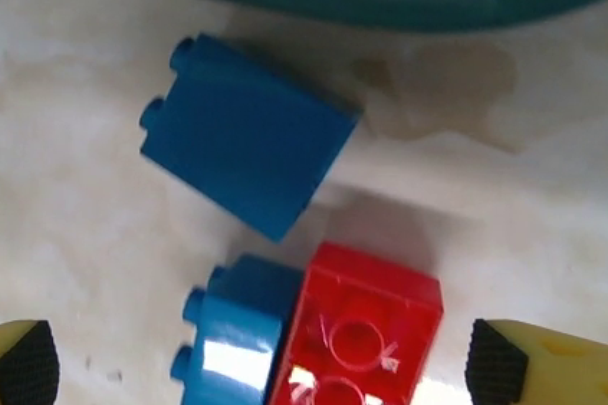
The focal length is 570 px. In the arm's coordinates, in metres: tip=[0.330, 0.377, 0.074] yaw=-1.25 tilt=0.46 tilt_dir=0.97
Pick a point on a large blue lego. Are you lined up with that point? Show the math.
Large blue lego: pixel (249, 134)
Spot straight below the gripper: (311, 273)
Offset right in the image ≈ -0.011 m
Offset up in the image ≈ 0.032 m
Image right, in the arm's axes = (cos(yaw), sin(yaw)) = (cos(-1.25), sin(-1.25)) = (0.315, -0.949)
Image up, in the arm's axes = (-sin(yaw), cos(yaw)) = (0.949, 0.315)
Move = offset right · image right + offset up · image up = -0.011 · (0.315, -0.949) + 0.032 · (0.949, 0.315) = (0.027, 0.021) m
New position = tip + move = (0.330, 0.377) + (0.027, 0.021) = (0.357, 0.398) m
Distance to move = √(0.027² + 0.021²) = 0.034 m
Lined up (within 0.02 m)? 0.034 ≥ 0.02, so no
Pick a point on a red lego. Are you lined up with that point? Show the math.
Red lego: pixel (347, 382)
Spot straight below the gripper: (311, 273)
Offset right in the image ≈ 0.009 m
Offset up in the image ≈ -0.026 m
Image right, in the arm's axes = (cos(yaw), sin(yaw)) = (cos(-1.25), sin(-1.25)) = (0.315, -0.949)
Image up, in the arm's axes = (-sin(yaw), cos(yaw)) = (0.949, 0.315)
Move = offset right · image right + offset up · image up = 0.009 · (0.315, -0.949) + (-0.026) · (0.949, 0.315) = (-0.022, -0.017) m
New position = tip + move = (0.330, 0.377) + (-0.022, -0.017) = (0.308, 0.360) m
Distance to move = √((-0.022)² + (-0.017)²) = 0.028 m
Lined up (within 0.02 m)? 0.028 ≥ 0.02, so no
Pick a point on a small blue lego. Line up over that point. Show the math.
Small blue lego: pixel (237, 342)
Spot straight below the gripper: (311, 273)
Offset right in the image ≈ -0.016 m
Offset up in the image ≈ -0.016 m
Image right, in the arm's axes = (cos(yaw), sin(yaw)) = (cos(-1.25), sin(-1.25)) = (0.315, -0.949)
Image up, in the arm's axes = (-sin(yaw), cos(yaw)) = (0.949, 0.315)
Move = offset right · image right + offset up · image up = -0.016 · (0.315, -0.949) + (-0.016) · (0.949, 0.315) = (-0.020, 0.010) m
New position = tip + move = (0.330, 0.377) + (-0.020, 0.010) = (0.310, 0.387) m
Distance to move = √((-0.020)² + 0.010²) = 0.022 m
Lined up to begin with (within 0.02 m)? 0.022 ≥ 0.02, so no
